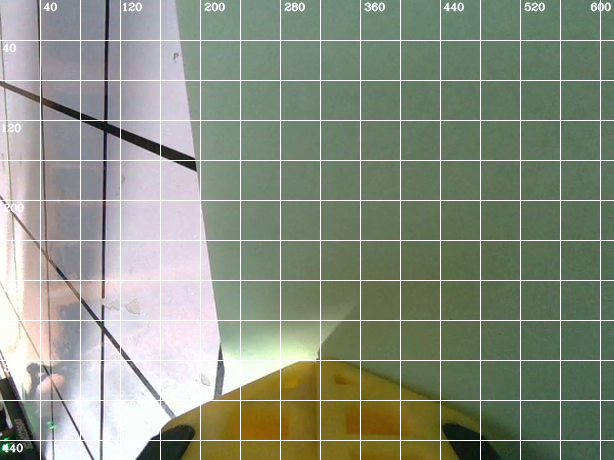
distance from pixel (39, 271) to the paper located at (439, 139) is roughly 31.1 cm
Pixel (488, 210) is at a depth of 6.5 cm.
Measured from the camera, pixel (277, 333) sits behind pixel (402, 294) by 2.7 cm.
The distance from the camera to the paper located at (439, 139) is 7.0 cm.
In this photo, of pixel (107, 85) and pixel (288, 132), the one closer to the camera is pixel (288, 132).
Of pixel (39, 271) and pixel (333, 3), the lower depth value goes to pixel (333, 3).
